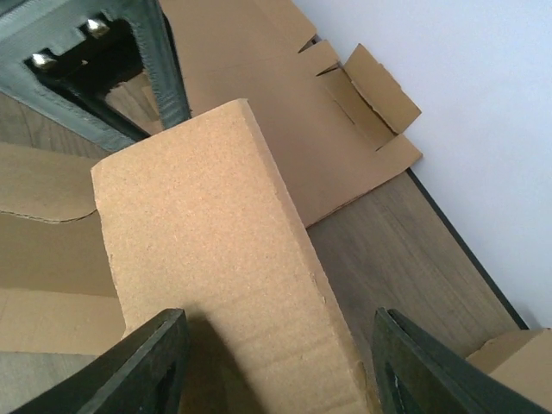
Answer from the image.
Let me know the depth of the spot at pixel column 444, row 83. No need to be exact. Roughly 52 centimetres
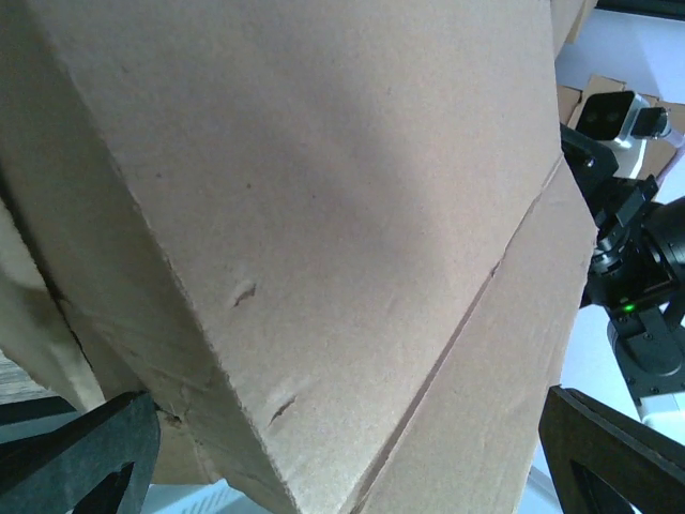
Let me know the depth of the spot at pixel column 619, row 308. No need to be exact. Roughly 36 centimetres
